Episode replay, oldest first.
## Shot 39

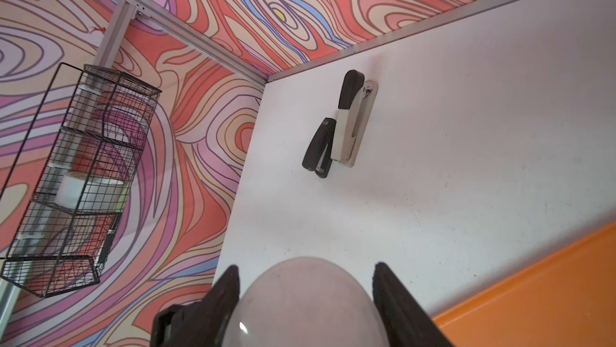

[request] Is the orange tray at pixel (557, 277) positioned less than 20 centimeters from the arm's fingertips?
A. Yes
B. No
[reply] B
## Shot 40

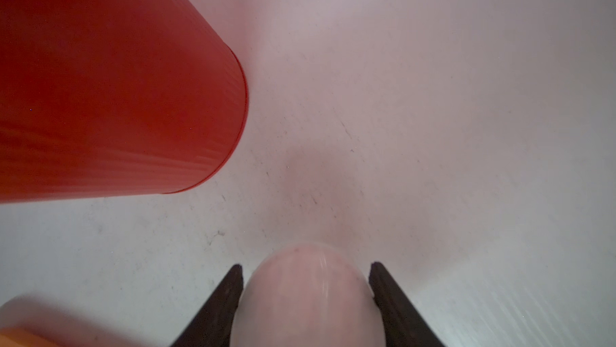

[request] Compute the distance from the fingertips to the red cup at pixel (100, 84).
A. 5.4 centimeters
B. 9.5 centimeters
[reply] B
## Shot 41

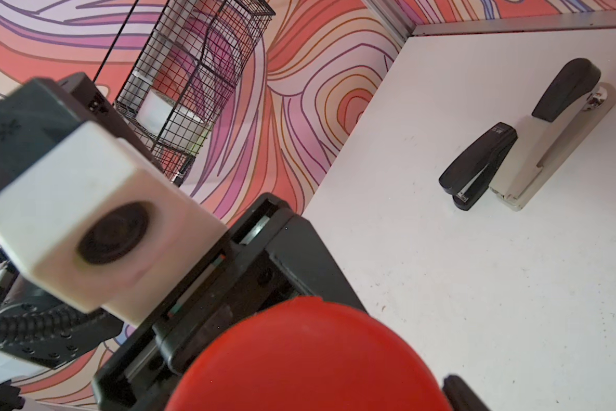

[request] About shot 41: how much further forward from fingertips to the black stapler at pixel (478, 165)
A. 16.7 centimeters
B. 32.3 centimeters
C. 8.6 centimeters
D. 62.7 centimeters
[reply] B
